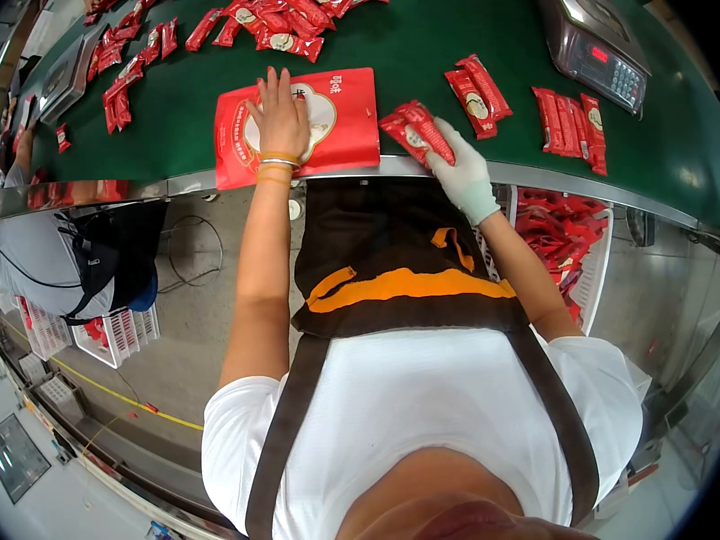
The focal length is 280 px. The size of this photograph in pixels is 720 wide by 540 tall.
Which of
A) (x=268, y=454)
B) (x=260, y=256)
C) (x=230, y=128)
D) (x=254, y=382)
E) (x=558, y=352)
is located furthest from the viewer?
(x=230, y=128)

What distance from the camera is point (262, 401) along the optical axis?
23.2 centimetres

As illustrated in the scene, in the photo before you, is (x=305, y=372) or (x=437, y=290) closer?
(x=305, y=372)

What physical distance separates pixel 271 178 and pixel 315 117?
0.128 m

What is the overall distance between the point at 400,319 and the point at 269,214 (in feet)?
0.786

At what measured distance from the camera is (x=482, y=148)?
0.415m

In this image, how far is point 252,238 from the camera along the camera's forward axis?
1.186 ft

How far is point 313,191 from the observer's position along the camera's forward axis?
1.939ft

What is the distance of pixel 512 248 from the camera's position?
345 mm

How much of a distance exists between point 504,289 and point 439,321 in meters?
0.085

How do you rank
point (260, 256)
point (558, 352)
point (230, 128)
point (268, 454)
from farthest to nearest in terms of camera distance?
point (230, 128) → point (260, 256) → point (558, 352) → point (268, 454)

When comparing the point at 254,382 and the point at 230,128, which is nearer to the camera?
the point at 254,382

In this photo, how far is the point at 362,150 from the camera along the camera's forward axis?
392mm

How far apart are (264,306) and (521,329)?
0.985ft

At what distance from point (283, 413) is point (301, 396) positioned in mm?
21

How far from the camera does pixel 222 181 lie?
436 mm

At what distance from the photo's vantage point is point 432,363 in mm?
205

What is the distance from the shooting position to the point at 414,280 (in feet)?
0.876

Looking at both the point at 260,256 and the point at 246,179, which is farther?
the point at 246,179

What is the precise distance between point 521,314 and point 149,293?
1012 mm

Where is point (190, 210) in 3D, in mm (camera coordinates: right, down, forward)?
(-784, -279, 1096)

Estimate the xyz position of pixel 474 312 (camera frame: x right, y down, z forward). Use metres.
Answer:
(0.100, 0.037, 0.224)

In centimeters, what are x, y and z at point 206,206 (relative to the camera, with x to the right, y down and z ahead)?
(-68.7, -28.7, 108.2)
